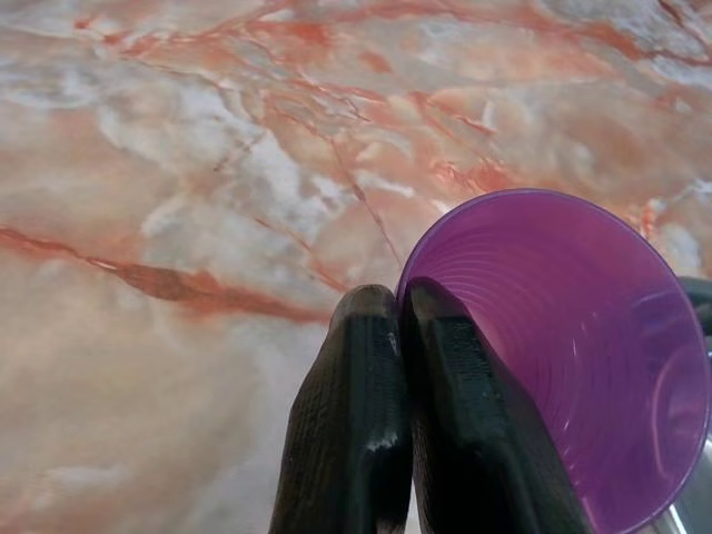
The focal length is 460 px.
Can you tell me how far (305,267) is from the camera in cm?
23.8

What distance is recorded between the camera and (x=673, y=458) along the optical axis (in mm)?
89

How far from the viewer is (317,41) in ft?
1.09

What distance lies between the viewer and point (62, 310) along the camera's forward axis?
0.667 ft

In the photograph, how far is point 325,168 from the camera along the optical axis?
0.27 meters

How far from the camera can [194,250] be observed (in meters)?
0.23

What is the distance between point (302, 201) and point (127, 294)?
102 mm

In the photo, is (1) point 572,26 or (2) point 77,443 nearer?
(2) point 77,443

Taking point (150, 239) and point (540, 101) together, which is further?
point (540, 101)

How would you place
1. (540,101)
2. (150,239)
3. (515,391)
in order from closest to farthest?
(515,391) < (150,239) < (540,101)

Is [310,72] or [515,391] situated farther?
[310,72]

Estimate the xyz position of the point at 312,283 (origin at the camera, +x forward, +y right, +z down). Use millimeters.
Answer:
(235, -25, 9)

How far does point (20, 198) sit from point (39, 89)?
0.08 meters

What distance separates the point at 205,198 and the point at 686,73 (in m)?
0.46

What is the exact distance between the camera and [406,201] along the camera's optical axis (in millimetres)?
276

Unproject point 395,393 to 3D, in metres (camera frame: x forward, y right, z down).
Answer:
(0.061, 0.005, 0.017)

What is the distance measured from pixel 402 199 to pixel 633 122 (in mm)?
238

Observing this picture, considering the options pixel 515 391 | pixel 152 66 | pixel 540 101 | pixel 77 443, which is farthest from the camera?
pixel 540 101

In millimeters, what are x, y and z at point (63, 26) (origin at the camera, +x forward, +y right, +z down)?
(287, -188, -153)

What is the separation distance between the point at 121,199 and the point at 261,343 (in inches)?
4.27

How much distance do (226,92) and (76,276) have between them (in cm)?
14.6

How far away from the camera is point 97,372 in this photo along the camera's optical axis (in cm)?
19.3

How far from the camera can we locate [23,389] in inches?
7.26
